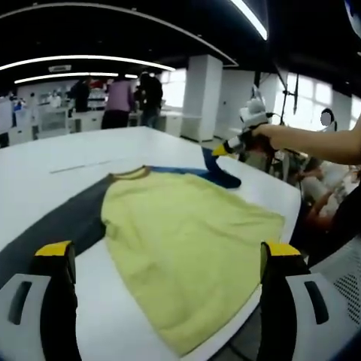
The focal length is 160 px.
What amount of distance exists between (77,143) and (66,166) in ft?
0.933

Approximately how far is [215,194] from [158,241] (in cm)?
22.3

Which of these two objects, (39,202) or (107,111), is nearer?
(39,202)

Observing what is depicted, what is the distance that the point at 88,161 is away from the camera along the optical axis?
497mm

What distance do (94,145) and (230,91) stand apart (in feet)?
17.033

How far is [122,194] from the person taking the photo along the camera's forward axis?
1.138 feet

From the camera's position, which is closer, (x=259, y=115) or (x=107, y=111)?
(x=259, y=115)

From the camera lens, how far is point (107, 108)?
2000 millimetres

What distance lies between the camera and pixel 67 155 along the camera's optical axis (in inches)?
20.26

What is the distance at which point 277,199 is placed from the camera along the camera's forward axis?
0.440 metres

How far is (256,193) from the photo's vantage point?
465mm

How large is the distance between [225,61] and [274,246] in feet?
18.215

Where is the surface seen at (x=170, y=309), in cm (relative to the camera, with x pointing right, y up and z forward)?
(-0.8, -15.9, 14.8)

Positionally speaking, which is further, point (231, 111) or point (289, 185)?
point (231, 111)

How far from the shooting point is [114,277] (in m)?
0.178

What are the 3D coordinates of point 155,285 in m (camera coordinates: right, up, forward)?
(-0.030, -0.141, 0.177)

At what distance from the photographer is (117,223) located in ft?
0.859
